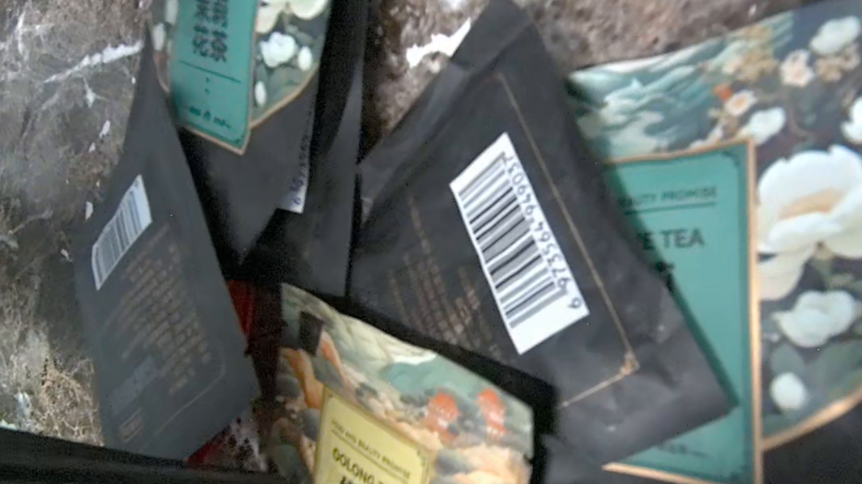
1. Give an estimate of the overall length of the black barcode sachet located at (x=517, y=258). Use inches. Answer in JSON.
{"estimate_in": 1.4}
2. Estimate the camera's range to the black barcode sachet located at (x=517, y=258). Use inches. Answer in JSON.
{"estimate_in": 3.9}
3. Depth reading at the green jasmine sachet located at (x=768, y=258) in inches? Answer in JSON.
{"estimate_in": 3.3}
